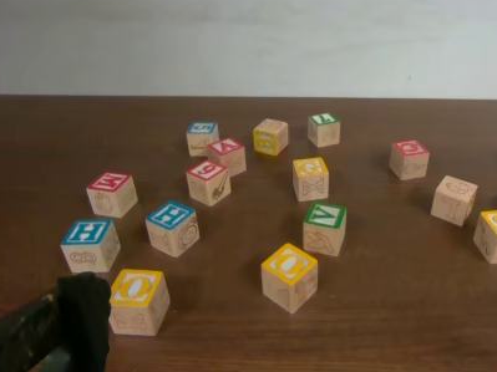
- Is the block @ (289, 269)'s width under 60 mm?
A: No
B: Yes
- B: Yes
